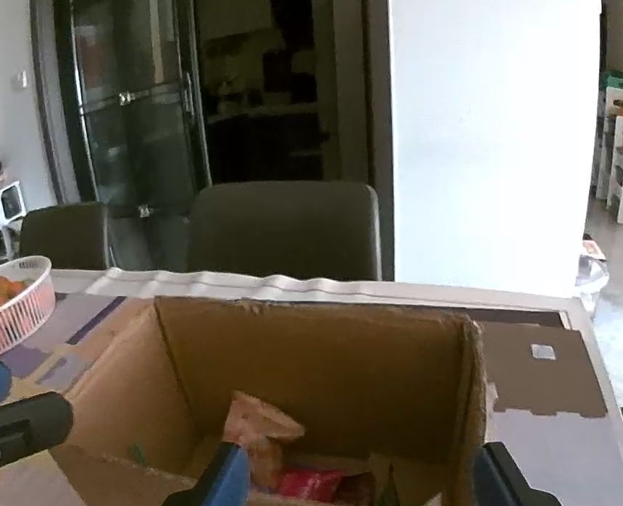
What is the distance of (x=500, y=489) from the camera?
81 mm

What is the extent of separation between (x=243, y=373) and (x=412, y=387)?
124mm

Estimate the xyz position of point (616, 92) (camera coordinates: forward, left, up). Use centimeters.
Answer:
(294.8, -246.5, 148.4)

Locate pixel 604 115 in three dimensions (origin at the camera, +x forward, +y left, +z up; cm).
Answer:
(305.3, -238.0, 127.5)

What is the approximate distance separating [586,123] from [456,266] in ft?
2.00

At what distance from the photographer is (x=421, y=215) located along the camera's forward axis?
1338 mm

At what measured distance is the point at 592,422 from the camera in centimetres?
33.5

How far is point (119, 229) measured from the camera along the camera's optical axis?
196.2cm

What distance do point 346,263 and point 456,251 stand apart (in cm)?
71.8

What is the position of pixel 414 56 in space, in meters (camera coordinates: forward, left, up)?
(1.161, -0.271, 0.566)

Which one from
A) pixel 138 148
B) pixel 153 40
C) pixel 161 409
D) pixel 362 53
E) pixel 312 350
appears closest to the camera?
pixel 312 350

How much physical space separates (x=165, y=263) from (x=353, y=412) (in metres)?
1.79

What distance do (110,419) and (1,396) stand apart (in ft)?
0.38

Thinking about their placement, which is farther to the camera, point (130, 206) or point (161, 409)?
point (130, 206)

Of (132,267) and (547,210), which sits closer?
(547,210)

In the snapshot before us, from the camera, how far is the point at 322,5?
142.2cm

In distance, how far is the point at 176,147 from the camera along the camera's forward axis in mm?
1692

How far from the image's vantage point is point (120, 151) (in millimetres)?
1800

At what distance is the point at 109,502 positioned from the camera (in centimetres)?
20.2

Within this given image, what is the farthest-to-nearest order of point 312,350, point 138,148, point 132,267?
1. point 132,267
2. point 138,148
3. point 312,350

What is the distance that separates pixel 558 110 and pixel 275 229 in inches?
34.76

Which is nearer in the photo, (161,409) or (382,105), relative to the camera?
(161,409)

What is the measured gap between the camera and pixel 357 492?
0.29 meters
